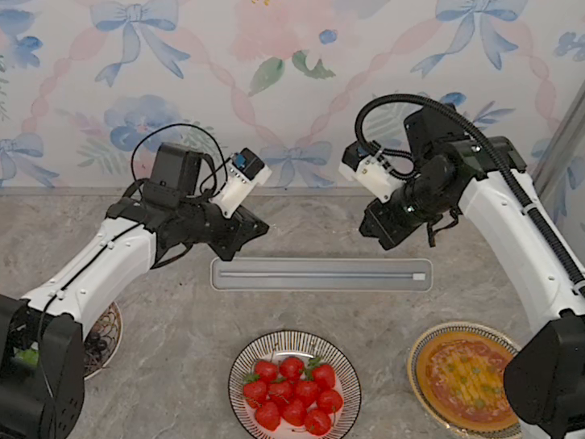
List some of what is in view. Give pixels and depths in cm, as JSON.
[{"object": "plate of red strawberries", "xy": [290, 390], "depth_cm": 92.5}]
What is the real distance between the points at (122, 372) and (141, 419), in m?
0.088
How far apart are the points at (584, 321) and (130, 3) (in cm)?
78.5
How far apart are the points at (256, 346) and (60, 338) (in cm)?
49.6
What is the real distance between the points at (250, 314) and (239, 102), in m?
0.390
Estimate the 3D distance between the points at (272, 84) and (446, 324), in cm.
51.4
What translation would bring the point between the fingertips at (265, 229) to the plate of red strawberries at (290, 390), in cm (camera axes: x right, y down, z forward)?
3.9, 24.7, 0.7
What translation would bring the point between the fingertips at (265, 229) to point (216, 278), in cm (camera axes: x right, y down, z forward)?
-7.5, 7.7, 4.7
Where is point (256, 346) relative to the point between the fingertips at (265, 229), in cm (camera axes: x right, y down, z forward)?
-0.9, 18.7, 5.7
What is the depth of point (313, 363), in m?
0.952
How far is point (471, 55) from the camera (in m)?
1.034
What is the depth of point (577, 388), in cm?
56.7
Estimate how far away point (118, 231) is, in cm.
67.6
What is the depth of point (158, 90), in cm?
109.2
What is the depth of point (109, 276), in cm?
61.9
